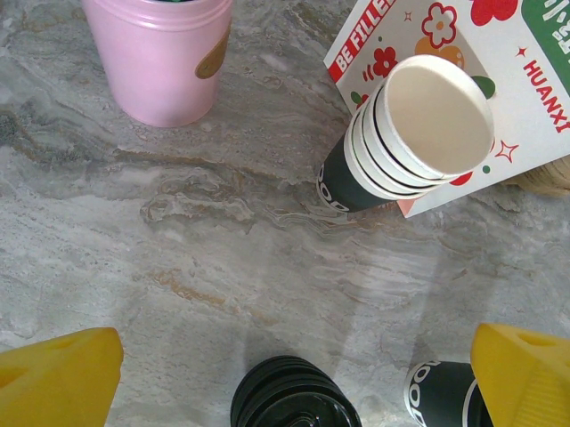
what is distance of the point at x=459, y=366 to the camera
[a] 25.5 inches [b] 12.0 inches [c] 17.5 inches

[b]

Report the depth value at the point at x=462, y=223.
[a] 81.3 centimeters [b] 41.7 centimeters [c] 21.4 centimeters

[b]

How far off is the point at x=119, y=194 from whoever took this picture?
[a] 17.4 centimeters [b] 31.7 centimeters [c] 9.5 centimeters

[b]

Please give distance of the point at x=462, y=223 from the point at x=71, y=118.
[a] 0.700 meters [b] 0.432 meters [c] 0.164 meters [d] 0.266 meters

[b]

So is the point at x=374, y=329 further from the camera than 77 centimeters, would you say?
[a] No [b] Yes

[a]

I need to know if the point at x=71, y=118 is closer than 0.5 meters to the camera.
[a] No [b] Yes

[b]

